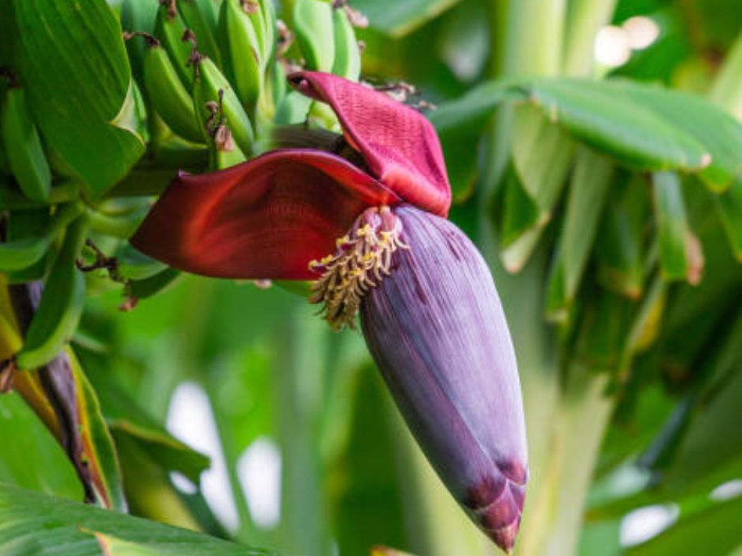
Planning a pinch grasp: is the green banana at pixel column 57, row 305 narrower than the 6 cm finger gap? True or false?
true
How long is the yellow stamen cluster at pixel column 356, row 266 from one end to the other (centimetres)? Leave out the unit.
7.3
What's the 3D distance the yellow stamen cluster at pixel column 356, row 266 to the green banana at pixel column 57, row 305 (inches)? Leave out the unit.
10.7
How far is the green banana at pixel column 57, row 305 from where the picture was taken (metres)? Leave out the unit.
1.240
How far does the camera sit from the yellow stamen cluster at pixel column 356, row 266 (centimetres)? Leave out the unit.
104.9
